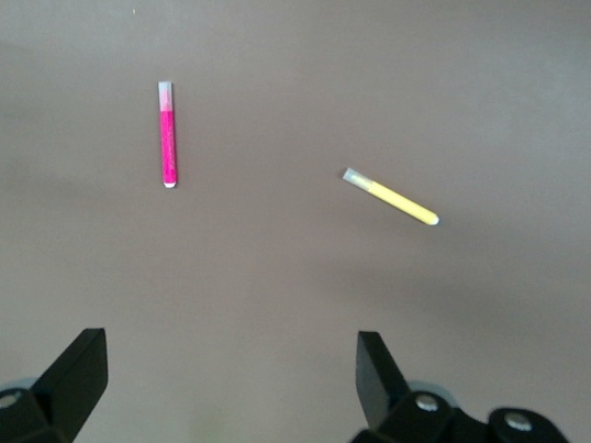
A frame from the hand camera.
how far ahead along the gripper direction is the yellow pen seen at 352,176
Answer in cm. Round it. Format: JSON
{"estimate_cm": 38}
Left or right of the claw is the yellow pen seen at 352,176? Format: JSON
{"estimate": "right"}
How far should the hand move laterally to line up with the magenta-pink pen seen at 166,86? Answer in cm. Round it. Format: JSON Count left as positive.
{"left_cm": 11}
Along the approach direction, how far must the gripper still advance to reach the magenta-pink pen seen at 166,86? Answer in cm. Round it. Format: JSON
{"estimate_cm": 38}
